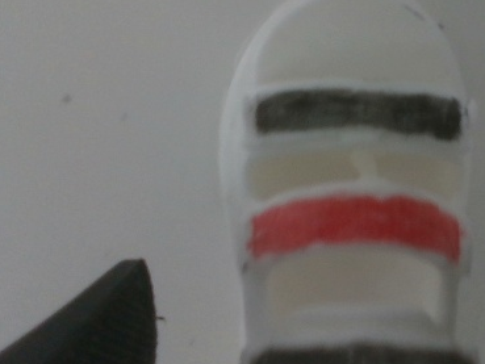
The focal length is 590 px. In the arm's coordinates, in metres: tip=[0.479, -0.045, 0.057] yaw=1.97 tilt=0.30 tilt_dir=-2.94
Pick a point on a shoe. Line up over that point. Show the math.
Shoe: pixel (352, 226)
Where the gripper would land: (345, 293)
Offset right in the image ≈ 0.000 m
Offset up in the image ≈ 0.016 m
Image right, in the arm's axes = (cos(yaw), sin(yaw)) = (cos(1.97), sin(1.97)) = (-0.389, 0.921)
Image up, in the arm's axes = (-sin(yaw), cos(yaw)) = (-0.921, -0.389)
Move = offset right × image right + offset up × image up = 0.000 × (-0.389, 0.921) + 0.016 × (-0.921, -0.389) = (-0.015, -0.006) m
Goal = tip + move = (0.479, -0.045) + (-0.015, -0.006) = (0.464, -0.051) m
Distance to move = √((-0.015)² + (-0.006)²) = 0.016 m
Lined up already (within 0.02 m)? 0.016 < 0.02, so yes
